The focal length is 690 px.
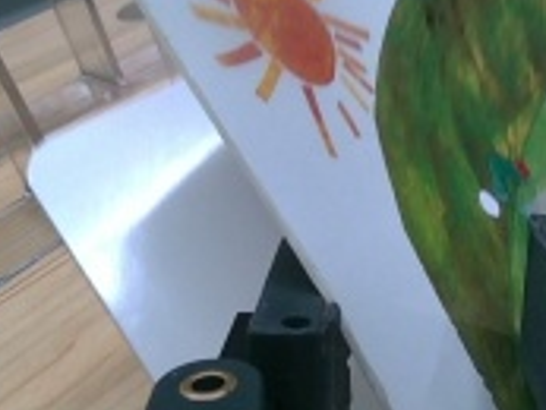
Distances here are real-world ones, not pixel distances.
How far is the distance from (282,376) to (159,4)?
0.05 meters

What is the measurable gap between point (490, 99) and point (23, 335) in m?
0.18

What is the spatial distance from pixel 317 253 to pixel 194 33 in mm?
33

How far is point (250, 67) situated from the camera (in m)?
0.10

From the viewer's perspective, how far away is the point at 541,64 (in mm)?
154

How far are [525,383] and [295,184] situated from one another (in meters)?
0.04

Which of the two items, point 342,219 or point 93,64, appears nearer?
point 342,219

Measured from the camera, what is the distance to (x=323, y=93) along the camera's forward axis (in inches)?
3.97

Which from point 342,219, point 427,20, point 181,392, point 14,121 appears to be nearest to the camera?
point 181,392

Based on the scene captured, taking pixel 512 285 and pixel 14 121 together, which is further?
pixel 14 121

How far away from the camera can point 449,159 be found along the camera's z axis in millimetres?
114

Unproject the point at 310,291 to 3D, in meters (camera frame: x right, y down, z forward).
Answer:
(0.005, 0.011, 0.085)

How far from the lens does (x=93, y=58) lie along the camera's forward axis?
341mm

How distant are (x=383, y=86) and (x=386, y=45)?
0.038ft

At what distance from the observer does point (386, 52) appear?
119 mm

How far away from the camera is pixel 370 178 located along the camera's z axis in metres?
0.10

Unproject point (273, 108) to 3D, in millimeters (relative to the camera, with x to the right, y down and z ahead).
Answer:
(0, -13, 95)

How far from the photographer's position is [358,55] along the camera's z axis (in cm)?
11.2

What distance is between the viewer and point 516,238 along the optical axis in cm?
11.3

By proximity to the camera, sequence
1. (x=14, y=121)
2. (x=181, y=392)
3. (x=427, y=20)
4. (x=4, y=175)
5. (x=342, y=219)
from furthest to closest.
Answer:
1. (x=4, y=175)
2. (x=14, y=121)
3. (x=427, y=20)
4. (x=342, y=219)
5. (x=181, y=392)

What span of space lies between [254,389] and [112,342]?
0.548ft

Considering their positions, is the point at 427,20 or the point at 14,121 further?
the point at 14,121

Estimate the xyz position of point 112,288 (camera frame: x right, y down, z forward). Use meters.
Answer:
(-0.029, 0.016, 0.132)
